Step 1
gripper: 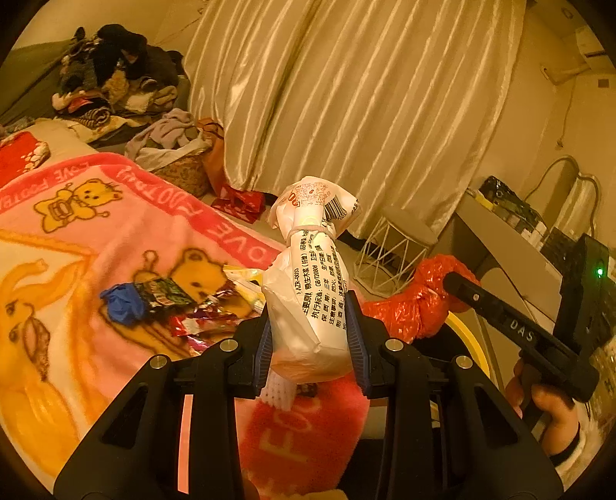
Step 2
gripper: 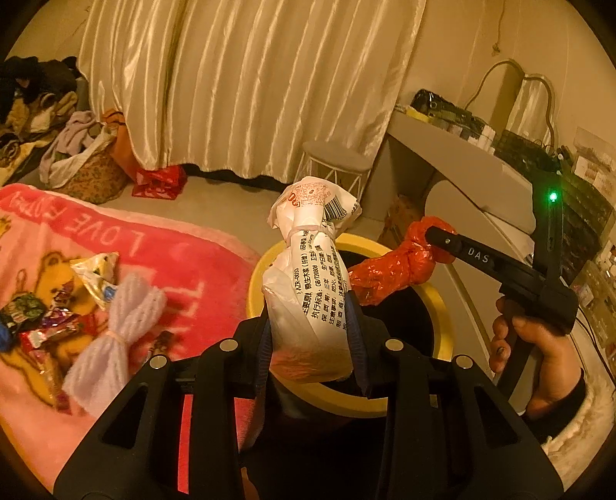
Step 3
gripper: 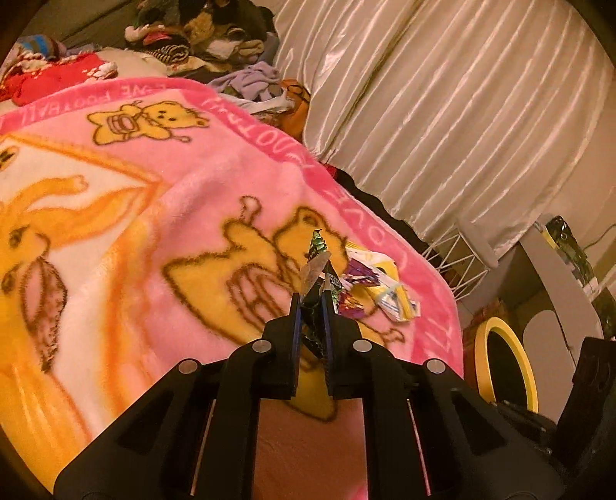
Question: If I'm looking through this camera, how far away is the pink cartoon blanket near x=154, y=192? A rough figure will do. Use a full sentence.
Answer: The picture puts the pink cartoon blanket near x=154, y=192 at a depth of 0.2 metres.

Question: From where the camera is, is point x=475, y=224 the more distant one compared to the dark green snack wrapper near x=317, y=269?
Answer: Yes.

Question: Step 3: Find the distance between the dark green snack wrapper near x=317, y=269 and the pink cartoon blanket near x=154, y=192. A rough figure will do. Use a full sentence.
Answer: The estimated distance from the pink cartoon blanket near x=154, y=192 to the dark green snack wrapper near x=317, y=269 is 0.2 metres.

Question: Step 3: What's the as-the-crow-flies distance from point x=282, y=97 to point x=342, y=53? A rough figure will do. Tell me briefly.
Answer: The distance from point x=282, y=97 to point x=342, y=53 is 0.5 metres.

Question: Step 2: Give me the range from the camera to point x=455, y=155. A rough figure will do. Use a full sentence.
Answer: From where the picture was taken, point x=455, y=155 is about 0.6 metres away.

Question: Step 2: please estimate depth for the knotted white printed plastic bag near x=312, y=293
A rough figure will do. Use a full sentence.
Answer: From the lens, the knotted white printed plastic bag near x=312, y=293 is about 0.1 metres away.

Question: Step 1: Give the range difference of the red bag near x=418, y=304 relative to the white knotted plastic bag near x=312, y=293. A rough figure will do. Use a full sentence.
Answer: Compared with the white knotted plastic bag near x=312, y=293, the red bag near x=418, y=304 is farther from the lens by 0.1 metres.

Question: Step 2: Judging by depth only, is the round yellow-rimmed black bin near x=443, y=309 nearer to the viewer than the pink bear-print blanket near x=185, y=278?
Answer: No.

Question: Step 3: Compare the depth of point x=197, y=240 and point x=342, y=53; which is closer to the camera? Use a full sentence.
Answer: Of point x=197, y=240 and point x=342, y=53, the lower depth value goes to point x=197, y=240.

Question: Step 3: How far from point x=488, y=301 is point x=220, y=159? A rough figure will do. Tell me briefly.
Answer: The estimated distance from point x=488, y=301 to point x=220, y=159 is 1.7 metres.

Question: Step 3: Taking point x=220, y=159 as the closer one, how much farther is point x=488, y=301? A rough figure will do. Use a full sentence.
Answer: The additional distance from the camera to point x=488, y=301, beyond point x=220, y=159, is 1.0 metres.

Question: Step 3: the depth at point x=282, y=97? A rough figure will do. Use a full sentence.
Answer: The estimated depth of point x=282, y=97 from the camera is 1.2 metres.

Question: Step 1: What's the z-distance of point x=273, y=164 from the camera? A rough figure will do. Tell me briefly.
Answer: The z-distance from the camera to point x=273, y=164 is 1.5 metres.

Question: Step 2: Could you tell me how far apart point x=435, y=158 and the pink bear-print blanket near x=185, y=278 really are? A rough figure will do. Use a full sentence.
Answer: From point x=435, y=158 to the pink bear-print blanket near x=185, y=278 it is 0.8 metres.

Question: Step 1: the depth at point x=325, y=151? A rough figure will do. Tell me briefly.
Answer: In camera coordinates, point x=325, y=151 has a depth of 1.4 metres.

